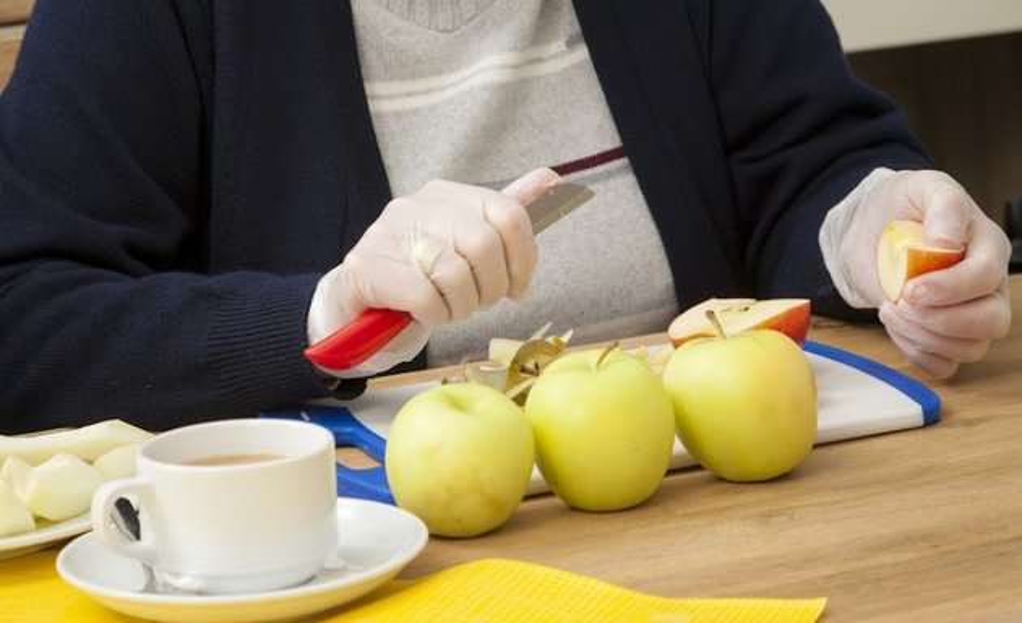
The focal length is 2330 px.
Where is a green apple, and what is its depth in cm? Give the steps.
Position in the image: (601, 429)
Edge pixels: (584, 351), (618, 508)
Size in the image = √((618 − 584)² + (508 − 351)²) = 161 px
Physical size ≈ 7.7 cm
Distance = focal length × physical size / size in the image = 2330 × 7.7 / 161 = 111.4 cm
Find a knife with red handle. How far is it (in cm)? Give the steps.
Position in the image: (396, 322)
Edge pixels: (318, 364), (588, 189)
Size in the image = √((588 − 318)² + (364 − 189)²) = 322 px
Physical size ≈ 16.9 cm
Distance = focal length × physical size / size in the image = 2330 × 16.9 / 322 = 122.3 cm
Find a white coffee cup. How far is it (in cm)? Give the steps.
Position in the image: (229, 506)
Edge pixels: (93, 523), (336, 490)
Size in the image = √((336 − 93)² + (523 − 490)²) = 245 px
Physical size ≈ 10.5 cm
Distance = focal length × physical size / size in the image = 2330 × 10.5 / 245 = 99.9 cm
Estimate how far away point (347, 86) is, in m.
1.592
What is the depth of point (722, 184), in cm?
174.0
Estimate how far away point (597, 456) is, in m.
1.109
